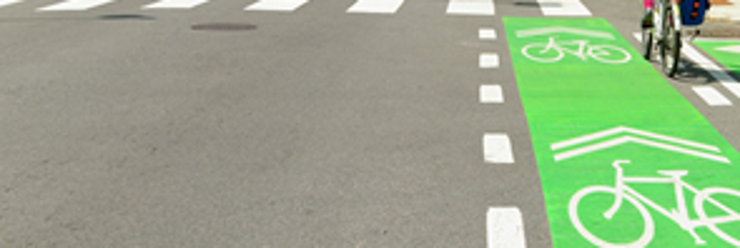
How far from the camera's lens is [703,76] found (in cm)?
1299

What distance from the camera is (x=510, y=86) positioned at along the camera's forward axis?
12182mm

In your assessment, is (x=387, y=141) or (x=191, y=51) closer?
(x=387, y=141)

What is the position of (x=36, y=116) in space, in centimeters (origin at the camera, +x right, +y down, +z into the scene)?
(-226, -5, 1023)

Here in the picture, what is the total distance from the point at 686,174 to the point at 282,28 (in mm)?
8368

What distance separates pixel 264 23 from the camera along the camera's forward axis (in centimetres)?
1678

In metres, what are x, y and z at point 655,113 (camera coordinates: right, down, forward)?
(2.09, -0.07, 10.83)

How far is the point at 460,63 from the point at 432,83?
1491mm

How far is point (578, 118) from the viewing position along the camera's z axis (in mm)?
10545

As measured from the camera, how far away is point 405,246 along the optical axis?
21.8 ft

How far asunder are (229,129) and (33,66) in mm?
3595

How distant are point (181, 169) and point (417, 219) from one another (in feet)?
5.92

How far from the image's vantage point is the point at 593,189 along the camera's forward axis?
26.3ft

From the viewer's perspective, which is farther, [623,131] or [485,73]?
[485,73]

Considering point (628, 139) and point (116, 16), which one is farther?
point (116, 16)

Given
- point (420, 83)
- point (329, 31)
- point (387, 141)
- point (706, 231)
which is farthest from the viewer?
point (329, 31)

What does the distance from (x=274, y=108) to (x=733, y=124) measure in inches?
128

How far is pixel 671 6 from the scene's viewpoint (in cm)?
1271

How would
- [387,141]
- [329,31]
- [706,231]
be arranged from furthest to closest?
[329,31] > [387,141] > [706,231]

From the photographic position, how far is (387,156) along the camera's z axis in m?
8.90

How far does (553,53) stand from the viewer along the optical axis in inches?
580

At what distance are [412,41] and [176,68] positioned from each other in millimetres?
3300

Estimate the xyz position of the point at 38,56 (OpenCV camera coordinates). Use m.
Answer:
(-2.96, -0.61, 13.48)
